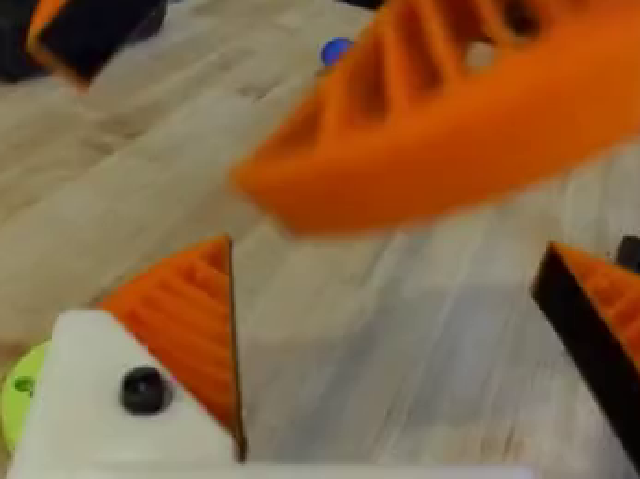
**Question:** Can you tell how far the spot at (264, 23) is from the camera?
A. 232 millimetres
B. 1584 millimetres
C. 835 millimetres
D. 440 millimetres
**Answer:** C. 835 millimetres

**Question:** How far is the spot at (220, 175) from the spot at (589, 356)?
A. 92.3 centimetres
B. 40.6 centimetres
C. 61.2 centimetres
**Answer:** B. 40.6 centimetres

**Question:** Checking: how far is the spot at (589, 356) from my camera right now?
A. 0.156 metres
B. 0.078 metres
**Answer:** A. 0.156 metres

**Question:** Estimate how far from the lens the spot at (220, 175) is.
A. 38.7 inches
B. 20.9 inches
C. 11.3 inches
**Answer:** B. 20.9 inches

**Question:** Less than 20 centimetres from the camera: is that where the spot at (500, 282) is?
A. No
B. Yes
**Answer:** A. No

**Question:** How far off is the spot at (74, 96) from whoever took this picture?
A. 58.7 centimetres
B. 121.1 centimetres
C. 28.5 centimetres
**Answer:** A. 58.7 centimetres

